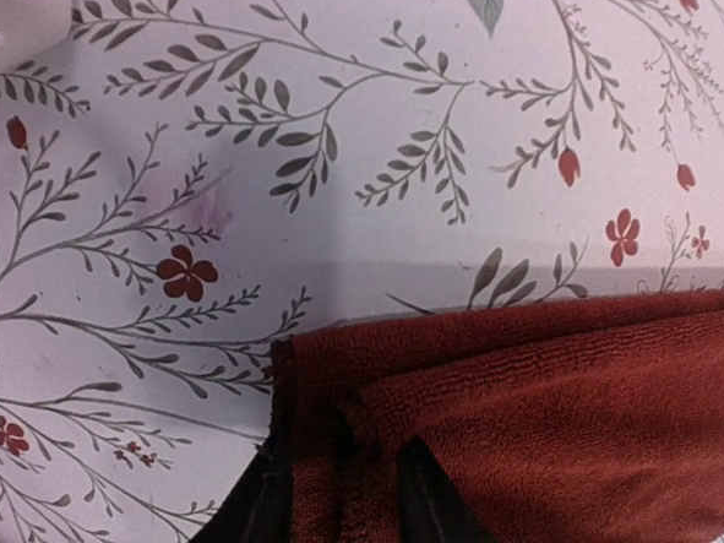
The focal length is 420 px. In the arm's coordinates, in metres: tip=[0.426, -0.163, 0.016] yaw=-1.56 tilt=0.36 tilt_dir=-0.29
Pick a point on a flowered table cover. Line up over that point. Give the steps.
Flowered table cover: at (266, 147)
Spot straight below the gripper: (344, 454)
Offset right in the image: about -0.017 m
Offset up in the image: about 0.074 m
Image right, in the arm's axes = (cos(yaw), sin(yaw)) = (cos(-1.56), sin(-1.56)) = (0.011, -1.000)
Image up, in the arm's axes = (-sin(yaw), cos(yaw)) = (1.000, 0.011)
Move = offset right * image right + offset up * image up = -0.017 * (0.011, -1.000) + 0.074 * (1.000, 0.011) = (0.074, 0.018) m
Target = tip + move = (0.426, -0.163) + (0.074, 0.018) = (0.500, -0.145) m
Distance to move = sqrt(0.074^2 + 0.018^2) = 0.076 m
Lined up to begin with (within 0.02 m)? 0.076 >= 0.02, so no
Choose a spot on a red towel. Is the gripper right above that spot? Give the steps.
Red towel: at (580, 421)
Spot straight below the gripper: (344, 454)
Offset right in the image: about 0.069 m
Offset up in the image: about -0.001 m
Image right, in the arm's axes = (cos(yaw), sin(yaw)) = (cos(-1.56), sin(-1.56)) = (0.011, -1.000)
Image up, in the arm's axes = (-sin(yaw), cos(yaw)) = (1.000, 0.011)
Move = offset right * image right + offset up * image up = 0.069 * (0.011, -1.000) + (-0.001) * (1.000, 0.011) = (0.000, -0.069) m
Target = tip + move = (0.426, -0.163) + (0.000, -0.069) = (0.426, -0.232) m
Distance to move = sqrt(0.000^2 + (-0.069)^2) = 0.069 m
Lined up (within 0.02 m)? 0.069 >= 0.02, so no
